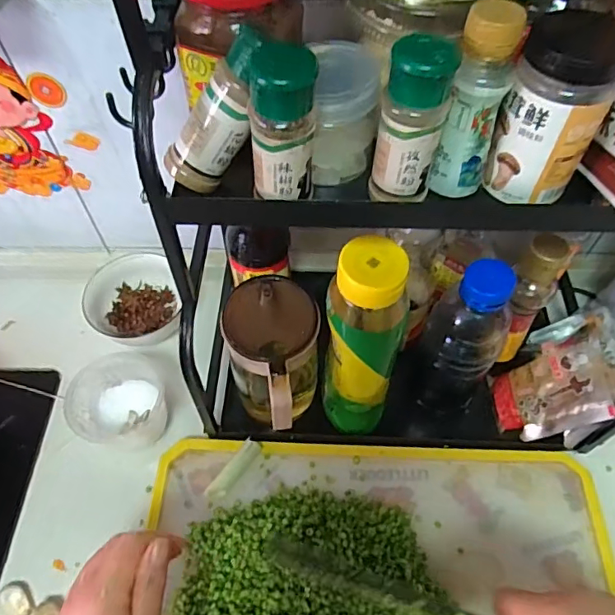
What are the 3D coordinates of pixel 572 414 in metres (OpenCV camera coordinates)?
(0.261, 0.105, 0.507)

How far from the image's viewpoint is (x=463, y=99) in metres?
0.281

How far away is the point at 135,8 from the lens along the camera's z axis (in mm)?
259

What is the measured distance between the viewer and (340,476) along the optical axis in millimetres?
522

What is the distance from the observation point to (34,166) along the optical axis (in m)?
0.524

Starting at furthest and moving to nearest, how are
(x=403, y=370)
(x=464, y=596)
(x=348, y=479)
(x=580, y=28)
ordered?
(x=403, y=370) > (x=348, y=479) > (x=464, y=596) > (x=580, y=28)

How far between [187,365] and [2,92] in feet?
0.978

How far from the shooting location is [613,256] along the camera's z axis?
2.031ft

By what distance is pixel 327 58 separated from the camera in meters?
0.314

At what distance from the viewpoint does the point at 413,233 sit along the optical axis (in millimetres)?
453

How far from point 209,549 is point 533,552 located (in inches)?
11.87

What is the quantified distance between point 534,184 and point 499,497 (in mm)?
333

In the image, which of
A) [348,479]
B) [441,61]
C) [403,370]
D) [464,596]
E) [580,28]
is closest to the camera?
[441,61]

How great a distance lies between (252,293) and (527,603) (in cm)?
30.5

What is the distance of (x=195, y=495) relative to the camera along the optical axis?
1.674 ft

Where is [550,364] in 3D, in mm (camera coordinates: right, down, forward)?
(256, 60, 542)

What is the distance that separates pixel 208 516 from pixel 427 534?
211 mm

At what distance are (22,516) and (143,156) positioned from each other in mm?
422

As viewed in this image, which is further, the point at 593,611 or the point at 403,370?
the point at 403,370

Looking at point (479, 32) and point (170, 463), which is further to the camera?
point (170, 463)

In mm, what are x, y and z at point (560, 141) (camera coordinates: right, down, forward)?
(143, -94, 288)

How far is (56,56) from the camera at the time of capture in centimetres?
42.6

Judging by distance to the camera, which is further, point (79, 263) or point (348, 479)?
point (79, 263)
